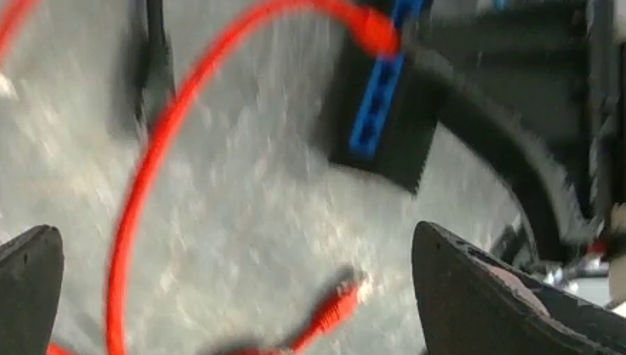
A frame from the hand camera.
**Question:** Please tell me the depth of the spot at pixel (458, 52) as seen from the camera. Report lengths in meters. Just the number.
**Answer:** 0.283

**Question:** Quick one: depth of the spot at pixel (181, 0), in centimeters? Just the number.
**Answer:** 24.0

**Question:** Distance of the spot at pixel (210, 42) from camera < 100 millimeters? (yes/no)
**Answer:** No

